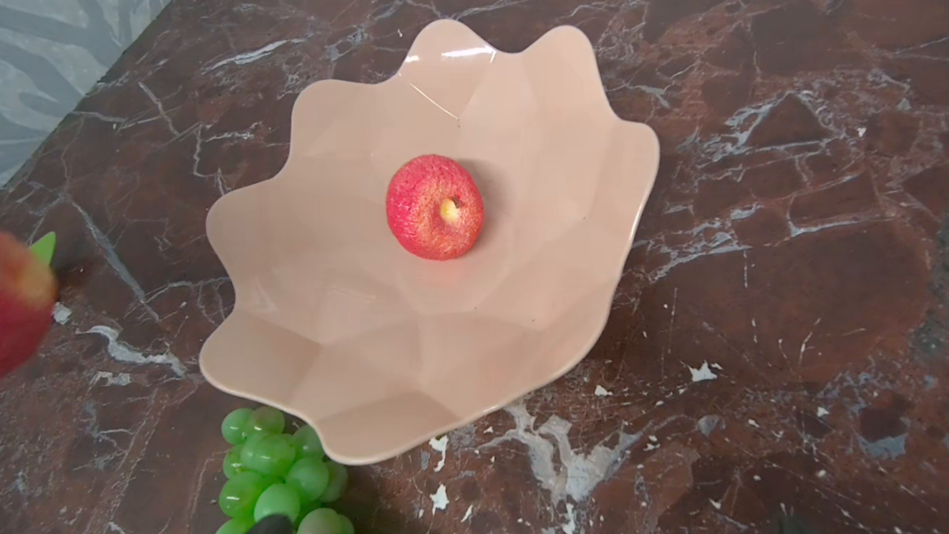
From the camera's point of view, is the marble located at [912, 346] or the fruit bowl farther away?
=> fruit bowl
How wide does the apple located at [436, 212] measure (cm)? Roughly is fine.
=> 5
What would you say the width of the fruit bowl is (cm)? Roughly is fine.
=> 24
